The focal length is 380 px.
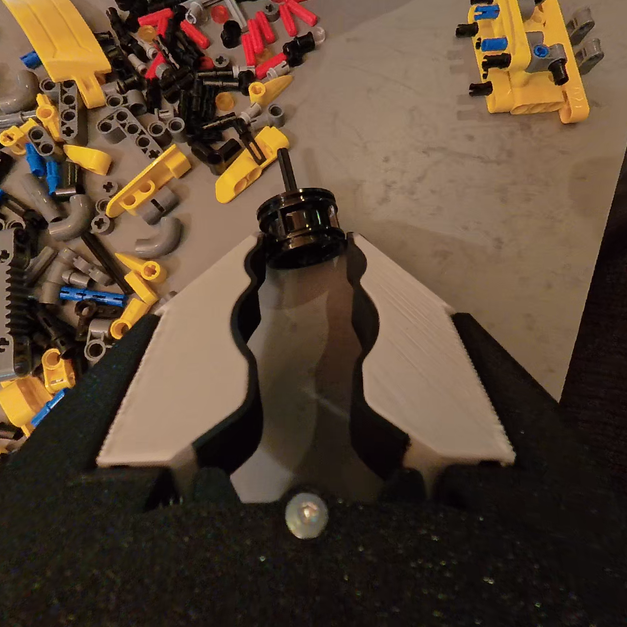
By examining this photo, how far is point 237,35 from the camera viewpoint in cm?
15.9

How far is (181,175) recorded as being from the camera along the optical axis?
0.499ft

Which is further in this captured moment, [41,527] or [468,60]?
[468,60]

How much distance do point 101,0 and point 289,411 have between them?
0.209 meters

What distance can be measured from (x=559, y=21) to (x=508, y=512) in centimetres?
20.8

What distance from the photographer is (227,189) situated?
15.2cm

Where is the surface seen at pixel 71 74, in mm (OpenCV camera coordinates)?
(-101, -100, 146)

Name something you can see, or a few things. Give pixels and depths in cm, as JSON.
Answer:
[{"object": "grey table", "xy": [419, 166], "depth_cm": 15.9}, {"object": "yellow assembly", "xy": [529, 54], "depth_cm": 14.0}, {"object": "black axle", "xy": [287, 170], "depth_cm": 14.0}, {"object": "glossy black wheel hub", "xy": [300, 221], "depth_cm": 12.6}]

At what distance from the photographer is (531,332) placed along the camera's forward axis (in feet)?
0.497

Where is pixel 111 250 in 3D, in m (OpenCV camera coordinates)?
(-0.082, -0.027, 0.151)

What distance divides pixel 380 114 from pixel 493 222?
0.226 feet

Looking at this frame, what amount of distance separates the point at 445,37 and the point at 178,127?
133mm

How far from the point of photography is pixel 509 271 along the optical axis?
0.154m

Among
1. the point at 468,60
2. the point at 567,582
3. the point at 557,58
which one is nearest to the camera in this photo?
the point at 567,582

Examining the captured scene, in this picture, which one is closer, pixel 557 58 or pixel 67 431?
pixel 67 431

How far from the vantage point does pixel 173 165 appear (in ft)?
0.476

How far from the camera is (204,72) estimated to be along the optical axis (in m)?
0.155

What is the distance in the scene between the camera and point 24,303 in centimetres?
13.7
